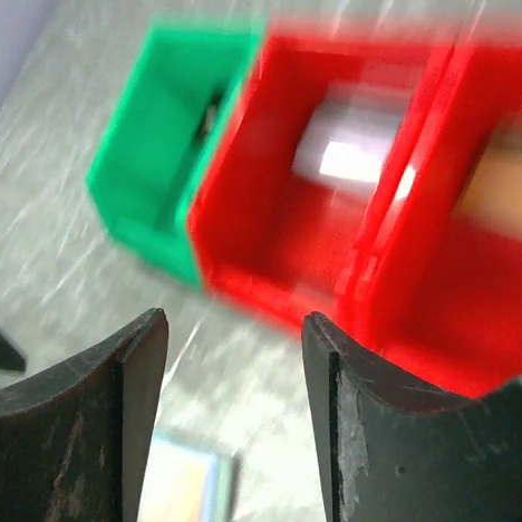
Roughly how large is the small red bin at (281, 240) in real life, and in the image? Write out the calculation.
Real span ≈ 17.8 cm
Edge pixels: (254, 311), (357, 31)
Span in pixels = √((357 − 254)² + (311 − 31)²) = 298 px
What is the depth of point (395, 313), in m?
0.250
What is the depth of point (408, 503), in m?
0.062
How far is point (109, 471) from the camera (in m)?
0.093
